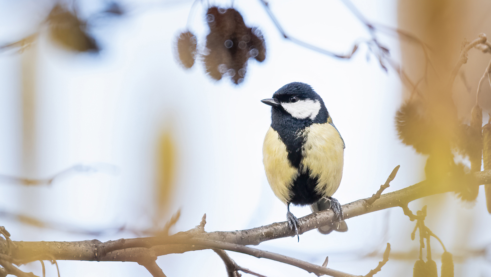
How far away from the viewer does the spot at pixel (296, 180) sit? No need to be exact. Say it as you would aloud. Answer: Fourteen inches
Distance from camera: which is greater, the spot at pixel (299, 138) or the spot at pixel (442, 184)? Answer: The spot at pixel (299, 138)
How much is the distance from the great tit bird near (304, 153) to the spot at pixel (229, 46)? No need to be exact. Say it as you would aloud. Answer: Four inches
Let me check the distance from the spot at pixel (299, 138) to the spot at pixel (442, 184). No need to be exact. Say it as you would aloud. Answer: Eight inches
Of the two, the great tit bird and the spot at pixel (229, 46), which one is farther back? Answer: The great tit bird
